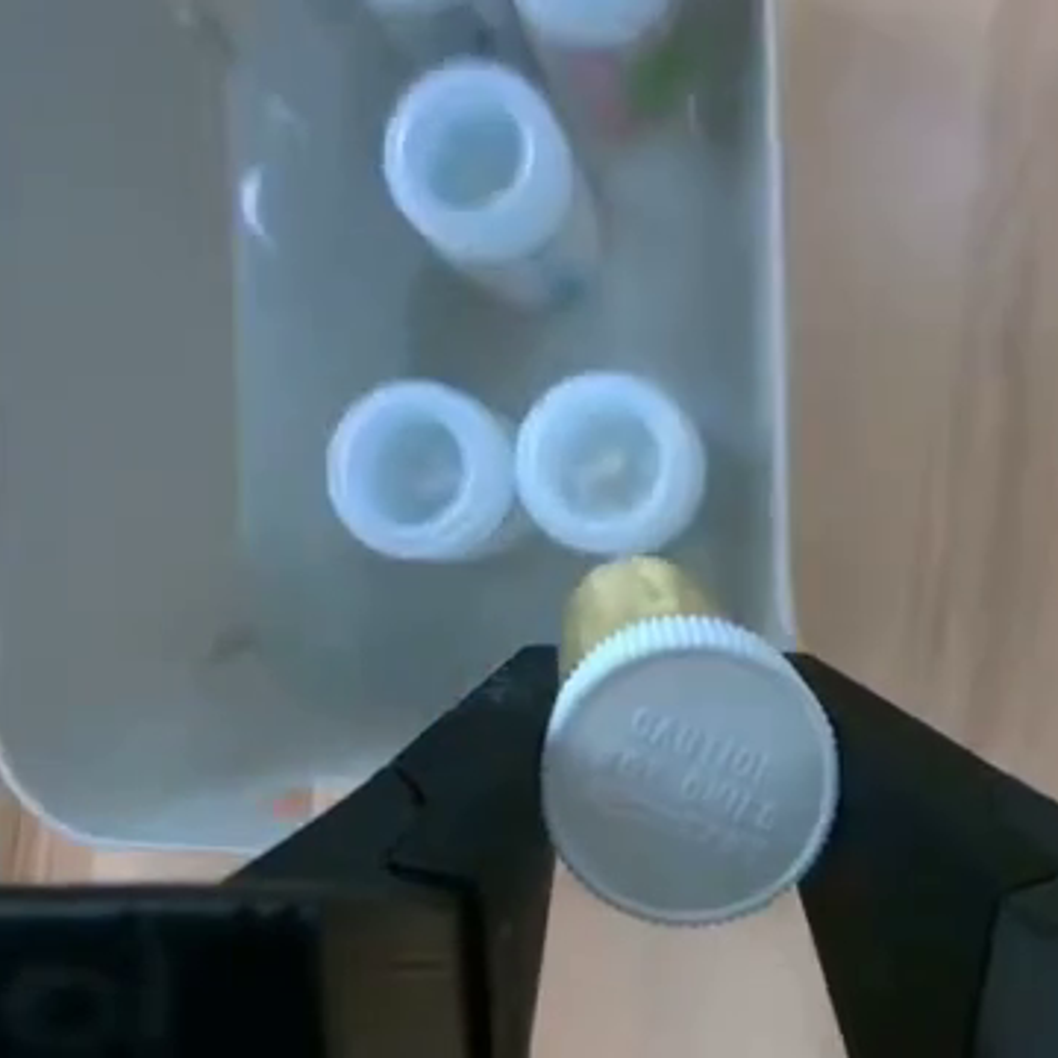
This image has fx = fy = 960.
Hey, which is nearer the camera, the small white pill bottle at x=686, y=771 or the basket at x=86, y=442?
The small white pill bottle, it seems.
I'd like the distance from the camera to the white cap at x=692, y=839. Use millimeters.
Around 79 millimeters.
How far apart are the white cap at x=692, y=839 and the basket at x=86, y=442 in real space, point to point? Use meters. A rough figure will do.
Roughly 0.16 meters in a straight line.
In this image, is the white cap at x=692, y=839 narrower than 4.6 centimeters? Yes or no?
Yes
